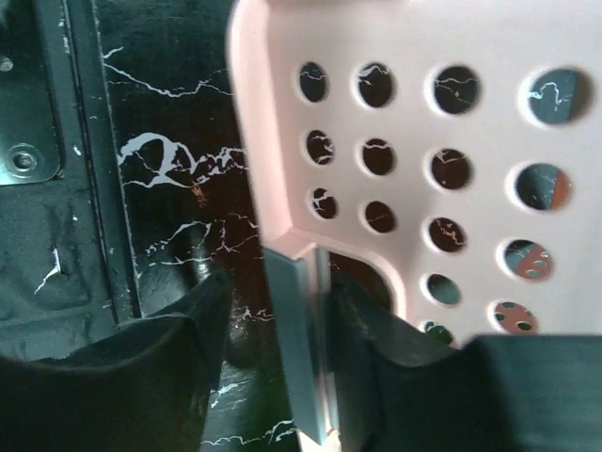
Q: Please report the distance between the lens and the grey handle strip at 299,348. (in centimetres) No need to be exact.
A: 13 cm
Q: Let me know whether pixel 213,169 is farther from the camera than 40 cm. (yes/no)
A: No
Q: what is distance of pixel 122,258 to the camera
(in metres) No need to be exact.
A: 0.20 m
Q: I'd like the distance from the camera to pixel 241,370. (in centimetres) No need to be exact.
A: 24 cm
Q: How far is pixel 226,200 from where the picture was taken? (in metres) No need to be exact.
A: 0.22 m
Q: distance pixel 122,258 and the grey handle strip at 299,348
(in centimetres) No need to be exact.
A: 12 cm
